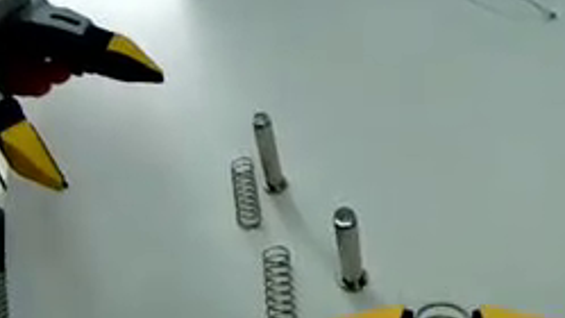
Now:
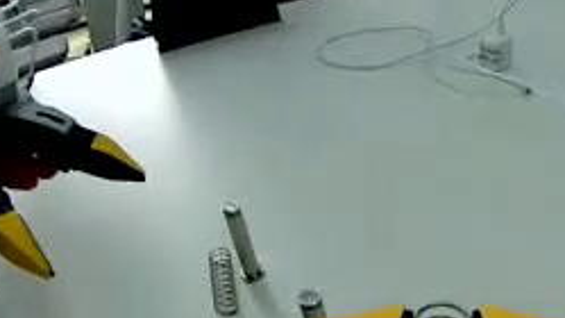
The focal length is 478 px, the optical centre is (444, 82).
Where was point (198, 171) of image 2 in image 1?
[218, 73]
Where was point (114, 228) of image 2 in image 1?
[130, 135]
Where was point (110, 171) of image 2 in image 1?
[127, 72]
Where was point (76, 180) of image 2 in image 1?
[90, 83]
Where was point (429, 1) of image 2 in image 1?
out of view
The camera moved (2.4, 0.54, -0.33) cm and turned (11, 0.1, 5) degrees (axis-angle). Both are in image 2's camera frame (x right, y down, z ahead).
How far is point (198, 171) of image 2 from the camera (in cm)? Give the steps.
Same point in image 1: (218, 73)
Lens distortion: too large to triangulate
Depth ~ 39.0 cm
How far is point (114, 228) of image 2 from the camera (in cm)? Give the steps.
Same point in image 1: (130, 135)
Lens distortion: too large to triangulate
Depth ~ 30.6 cm
